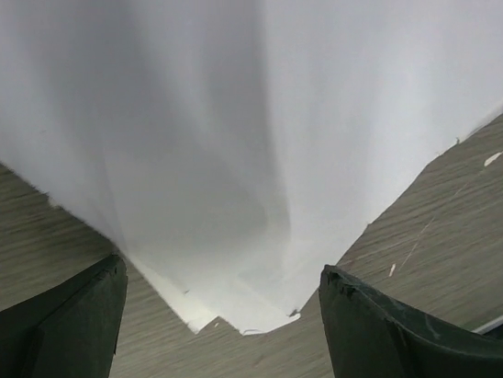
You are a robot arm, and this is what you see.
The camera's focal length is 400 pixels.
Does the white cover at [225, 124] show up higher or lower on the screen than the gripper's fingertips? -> Higher.
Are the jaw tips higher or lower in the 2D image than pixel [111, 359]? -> Higher.
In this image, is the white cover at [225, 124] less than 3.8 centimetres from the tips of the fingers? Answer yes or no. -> No.
